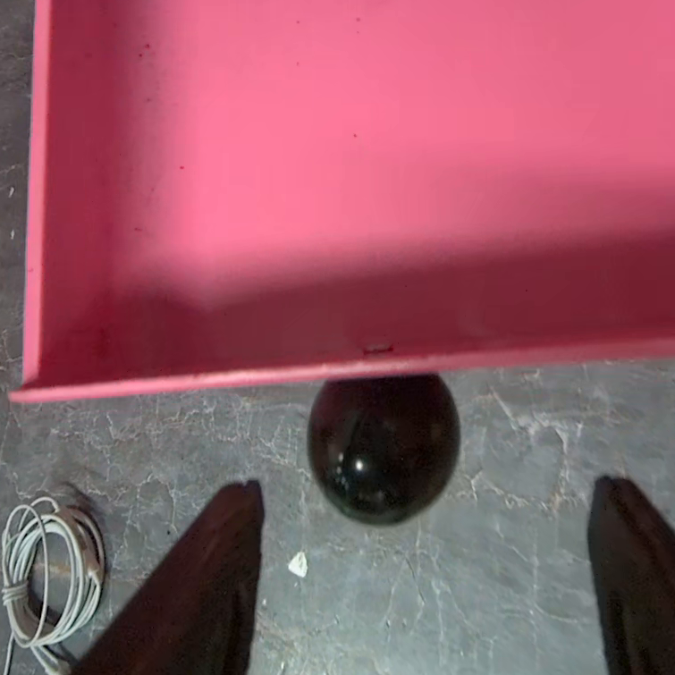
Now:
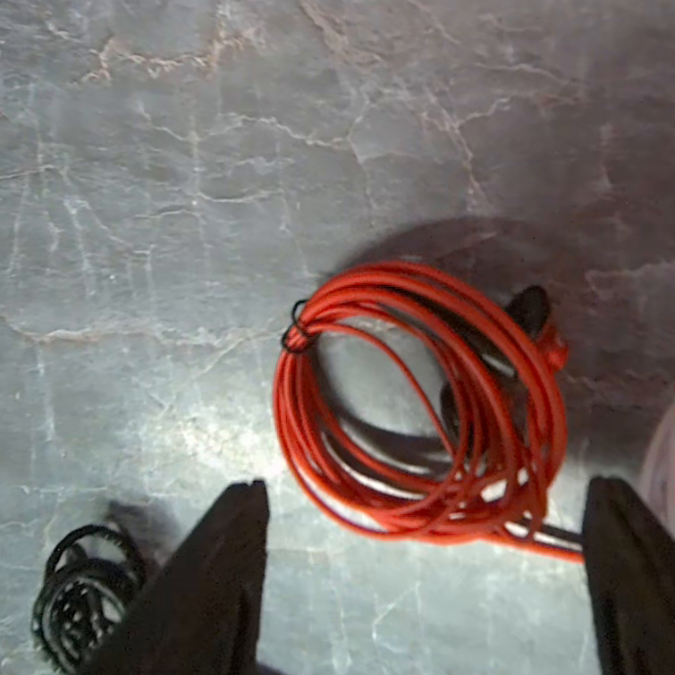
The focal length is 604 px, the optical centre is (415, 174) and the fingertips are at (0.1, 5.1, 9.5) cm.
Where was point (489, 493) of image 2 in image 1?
out of view
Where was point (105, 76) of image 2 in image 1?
[473, 497]
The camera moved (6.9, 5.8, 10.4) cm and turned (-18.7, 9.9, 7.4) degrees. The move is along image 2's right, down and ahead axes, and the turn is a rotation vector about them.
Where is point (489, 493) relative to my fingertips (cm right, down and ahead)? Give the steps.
Match in image 1: out of view, so can't triangulate
Estimated depth: about 12.4 cm
Right of the camera: about 1.5 cm
Down from the camera: about 6.1 cm
Offset = (right, down, depth) - fingertips = (1.5, 6.1, 12.4) - (0.1, 5.1, 9.5) = (1.4, 1.0, 2.9) cm
Between the fingers? no
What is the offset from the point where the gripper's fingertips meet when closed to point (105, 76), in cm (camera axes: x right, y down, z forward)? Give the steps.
Match in image 1: (473, 497)
Lens distortion: small
With the camera's turn undone = (473, 497) rotated by (18.7, -9.9, -7.4) degrees = (392, 271)
Disparity in x = 392 - 105 = 287 px
Pixels from centre = 392 - 415 = -23 px
Depth = (focal length * move right - pixels from centre * move ahead) / disparity = (604 * 6.9 - (-23) * 10.4) / 287 = (4167.6 - (-239.2)) / 287 = 4406.8 / 287 = 15.4 cm
Right of the camera: about -7.9 cm
Down from the camera: about -2.3 cm
Offset = (right, down, depth) - fingertips = (-7.9, -2.3, 15.4) - (0.1, 5.1, 9.5) = (-8.0, -7.4, 5.9) cm
Between the fingers? no
